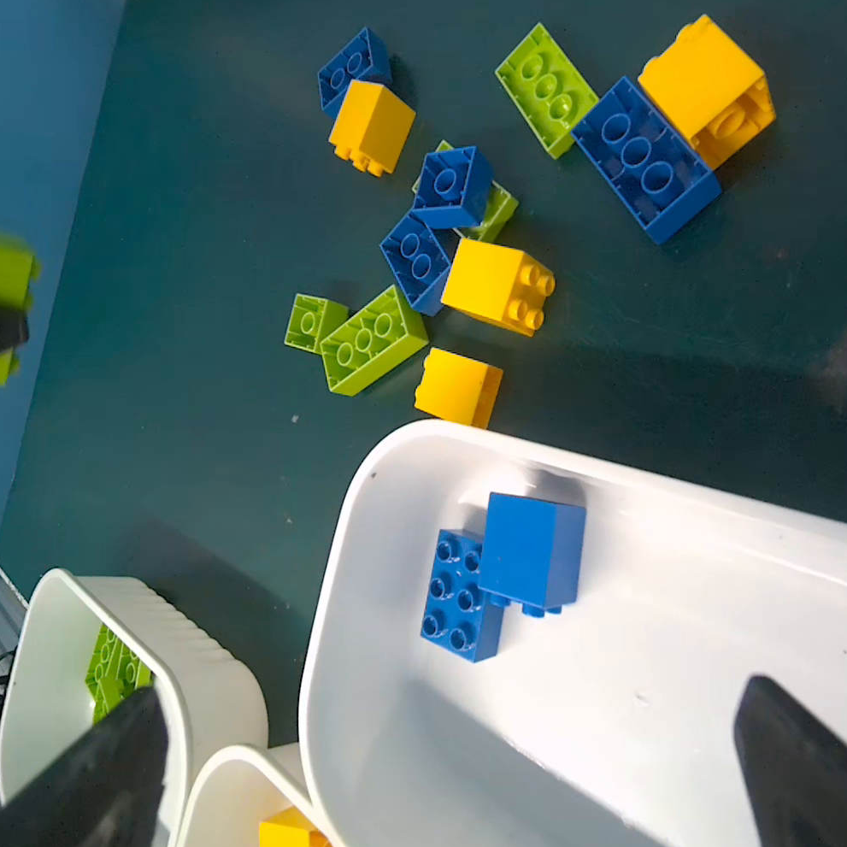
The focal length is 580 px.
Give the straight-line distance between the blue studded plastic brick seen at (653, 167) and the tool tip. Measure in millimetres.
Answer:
219
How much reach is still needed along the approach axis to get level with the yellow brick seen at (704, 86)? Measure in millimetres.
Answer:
185
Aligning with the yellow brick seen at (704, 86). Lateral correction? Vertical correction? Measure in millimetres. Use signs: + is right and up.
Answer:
[+105, +85]
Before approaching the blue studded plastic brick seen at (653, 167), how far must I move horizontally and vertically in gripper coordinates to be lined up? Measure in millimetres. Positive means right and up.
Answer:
[+92, +57]
